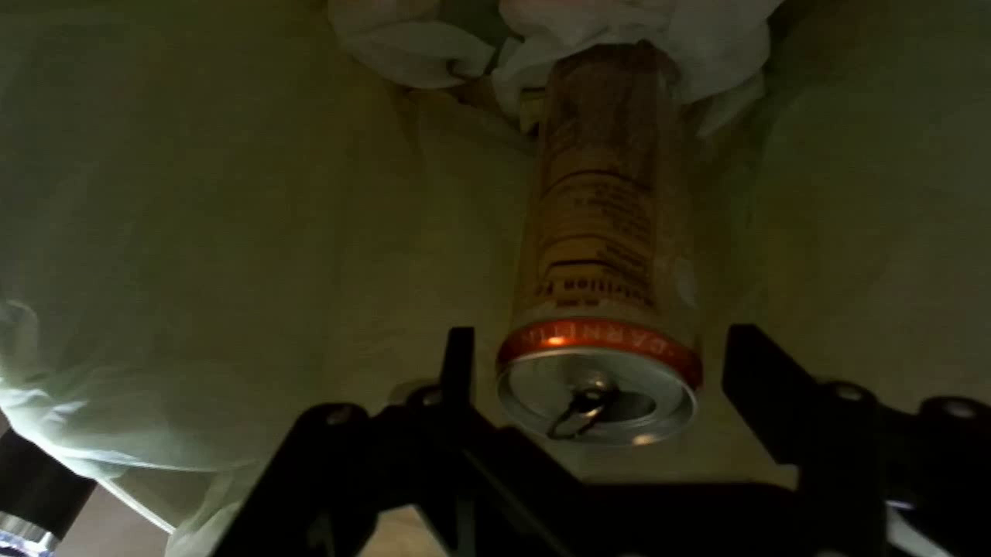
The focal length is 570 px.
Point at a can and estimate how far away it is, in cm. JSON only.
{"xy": [600, 366], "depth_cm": 13.8}
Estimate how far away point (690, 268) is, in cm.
15.7
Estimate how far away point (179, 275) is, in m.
0.153
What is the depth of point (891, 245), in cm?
16.9
